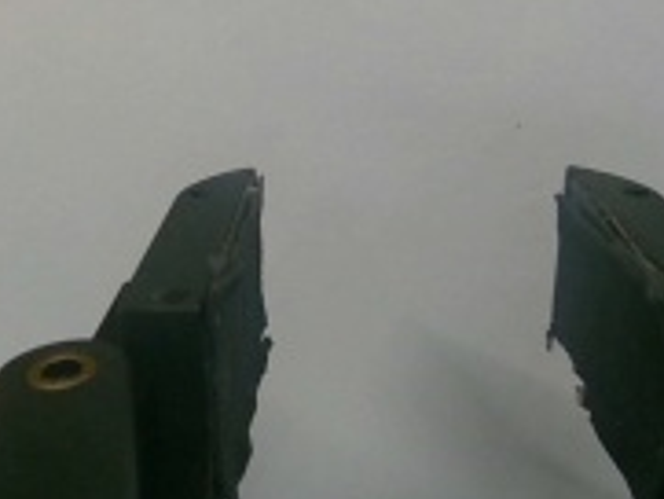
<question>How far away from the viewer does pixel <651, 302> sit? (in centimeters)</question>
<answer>About 7 centimeters.</answer>
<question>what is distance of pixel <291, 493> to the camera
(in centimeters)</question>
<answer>Roughly 13 centimeters.</answer>
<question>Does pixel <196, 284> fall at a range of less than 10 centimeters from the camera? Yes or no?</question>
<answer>Yes</answer>
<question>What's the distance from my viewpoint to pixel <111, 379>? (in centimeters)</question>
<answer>Roughly 7 centimeters from the viewpoint.</answer>
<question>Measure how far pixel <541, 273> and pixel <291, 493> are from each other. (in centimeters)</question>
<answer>roughly 6 centimeters</answer>
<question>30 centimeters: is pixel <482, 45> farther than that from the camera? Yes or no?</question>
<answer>No</answer>
